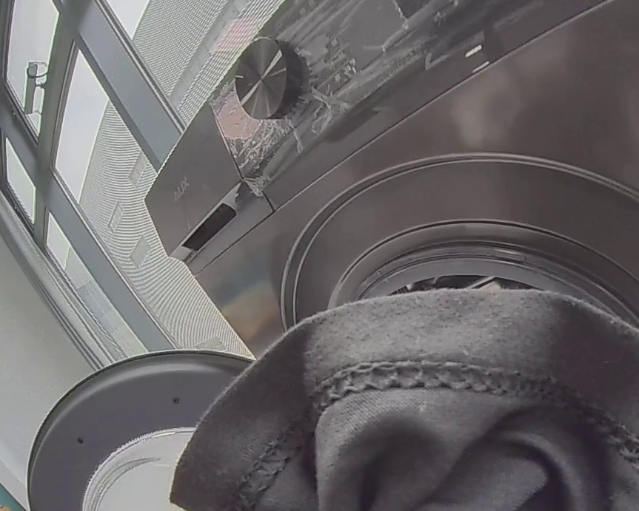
Which is nearer in depth, the washing machine @ 568,184 or the point at 546,384? Reply in plain English.
The point at 546,384 sits closer.
Camera-to-garment @ 479,464 range? Reply in plain English.
6.4cm.
Tell me how far into the scene the point at 101,359 sits, measured from the camera. Reply in plain English.
Depth: 322.5cm.
Can you measure the washing machine @ 568,184 to the garment @ 479,464? Reply in plain English.
Close to 19.6cm.
